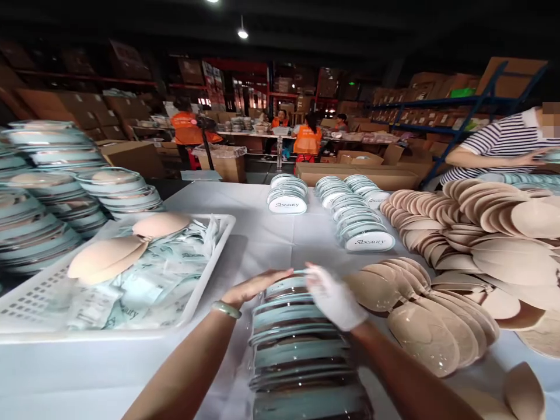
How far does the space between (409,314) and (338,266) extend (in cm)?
20.4

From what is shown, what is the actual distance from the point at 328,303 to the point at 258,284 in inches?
5.55

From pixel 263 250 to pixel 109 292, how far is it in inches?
13.86

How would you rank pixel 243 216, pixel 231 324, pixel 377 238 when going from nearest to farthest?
pixel 231 324
pixel 377 238
pixel 243 216

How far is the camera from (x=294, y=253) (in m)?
0.601

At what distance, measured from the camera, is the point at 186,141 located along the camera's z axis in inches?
90.95

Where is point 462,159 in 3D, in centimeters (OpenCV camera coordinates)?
(93.0, -34.6, 84.4)

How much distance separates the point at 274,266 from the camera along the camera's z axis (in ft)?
1.771

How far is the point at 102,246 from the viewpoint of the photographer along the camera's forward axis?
0.423 m

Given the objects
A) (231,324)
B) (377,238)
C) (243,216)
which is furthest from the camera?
(243,216)

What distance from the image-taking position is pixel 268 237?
680 millimetres

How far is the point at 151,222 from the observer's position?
20.89 inches

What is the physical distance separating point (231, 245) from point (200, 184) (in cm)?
73.6

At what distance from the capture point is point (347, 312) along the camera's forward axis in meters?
0.283

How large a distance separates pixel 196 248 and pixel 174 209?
1.570 feet

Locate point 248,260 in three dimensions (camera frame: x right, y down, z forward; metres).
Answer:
(-0.091, 0.201, 0.568)

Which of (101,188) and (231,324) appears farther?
(101,188)

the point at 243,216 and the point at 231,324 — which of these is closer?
the point at 231,324

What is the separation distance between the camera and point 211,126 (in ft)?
7.078

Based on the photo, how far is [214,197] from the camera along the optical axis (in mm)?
1010

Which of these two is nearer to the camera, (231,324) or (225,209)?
(231,324)

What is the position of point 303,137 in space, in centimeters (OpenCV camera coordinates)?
(39.6, -158.7, 305.6)

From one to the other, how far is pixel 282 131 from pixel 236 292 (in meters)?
3.747
